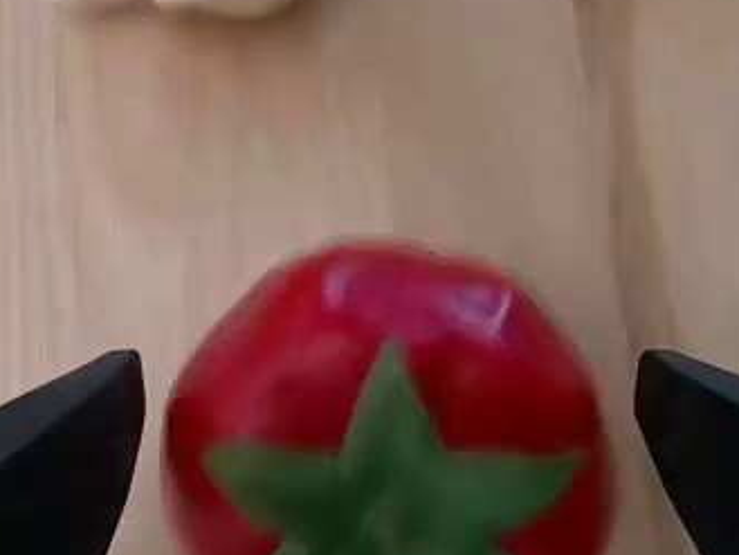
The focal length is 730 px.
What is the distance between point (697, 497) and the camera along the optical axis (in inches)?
3.79

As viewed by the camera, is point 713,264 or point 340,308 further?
point 713,264

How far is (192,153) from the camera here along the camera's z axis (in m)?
0.164

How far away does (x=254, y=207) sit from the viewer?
161 millimetres

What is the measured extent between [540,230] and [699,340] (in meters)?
0.039

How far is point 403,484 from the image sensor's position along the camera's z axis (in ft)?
0.281

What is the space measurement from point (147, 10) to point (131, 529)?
11.9cm

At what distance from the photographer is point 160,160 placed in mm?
164

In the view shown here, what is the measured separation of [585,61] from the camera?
0.166 meters

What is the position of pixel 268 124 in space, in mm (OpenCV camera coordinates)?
(-23, -35, 165)

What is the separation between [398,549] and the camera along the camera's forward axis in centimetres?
8.6

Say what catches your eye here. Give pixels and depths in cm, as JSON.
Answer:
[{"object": "red tomato", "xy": [385, 448], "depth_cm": 8.5}]

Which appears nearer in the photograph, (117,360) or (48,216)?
(117,360)

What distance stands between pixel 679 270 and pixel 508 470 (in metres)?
0.088

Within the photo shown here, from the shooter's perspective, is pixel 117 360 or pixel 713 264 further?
pixel 713 264

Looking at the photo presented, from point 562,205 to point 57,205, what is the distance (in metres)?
0.113

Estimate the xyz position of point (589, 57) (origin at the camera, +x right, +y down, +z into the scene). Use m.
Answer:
(0.049, -0.050, 0.167)

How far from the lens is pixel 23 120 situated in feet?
0.545
